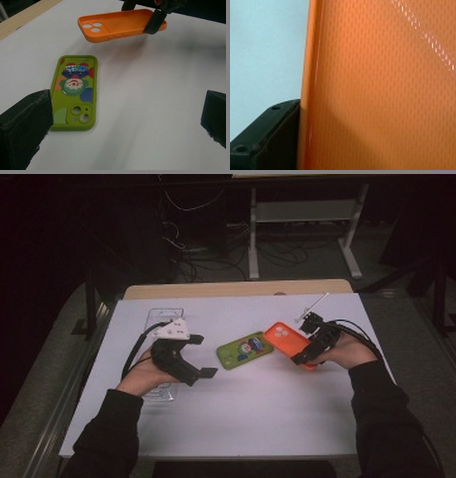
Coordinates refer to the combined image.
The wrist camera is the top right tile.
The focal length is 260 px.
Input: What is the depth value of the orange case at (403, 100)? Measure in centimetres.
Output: About 8.6 cm from the camera.
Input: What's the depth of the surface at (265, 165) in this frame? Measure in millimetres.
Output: Depth: 63 mm.
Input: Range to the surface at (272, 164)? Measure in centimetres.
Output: It's 6.6 cm away.
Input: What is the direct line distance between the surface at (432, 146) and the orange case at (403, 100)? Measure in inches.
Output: My estimate is 0.7 in.
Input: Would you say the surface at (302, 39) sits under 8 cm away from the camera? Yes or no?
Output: No.
